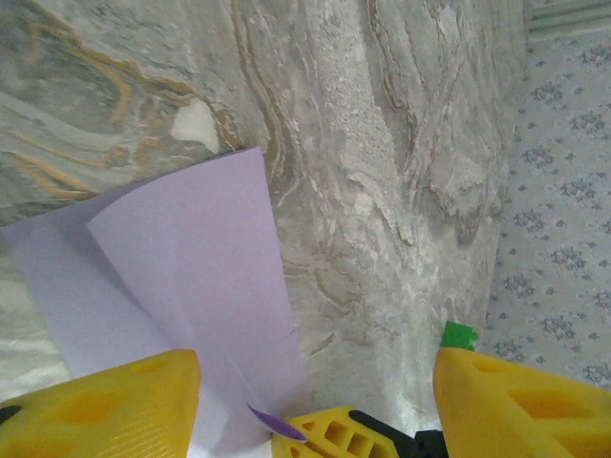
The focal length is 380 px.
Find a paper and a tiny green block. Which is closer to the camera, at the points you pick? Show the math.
Paper: pixel (140, 271), depth ≈ 13.0 cm
Tiny green block: pixel (459, 336), depth ≈ 41.7 cm
Comparison: 13.0 < 41.7
Closer to the camera: paper
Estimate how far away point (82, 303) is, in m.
0.116
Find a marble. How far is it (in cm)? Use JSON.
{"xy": [376, 104], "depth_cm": 24.6}
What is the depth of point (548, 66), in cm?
65.1
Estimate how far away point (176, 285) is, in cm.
14.2
